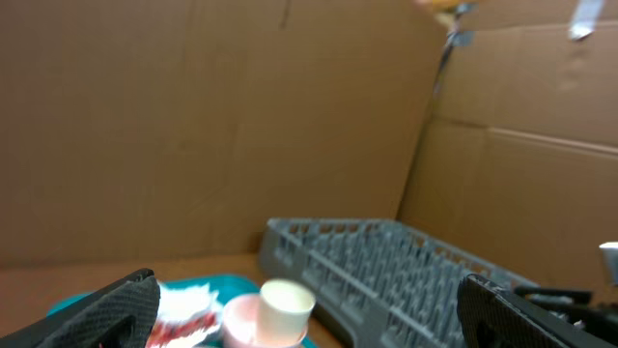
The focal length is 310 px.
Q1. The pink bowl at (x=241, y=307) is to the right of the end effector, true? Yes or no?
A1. No

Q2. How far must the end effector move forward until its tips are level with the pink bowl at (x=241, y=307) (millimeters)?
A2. Approximately 253 millimeters.

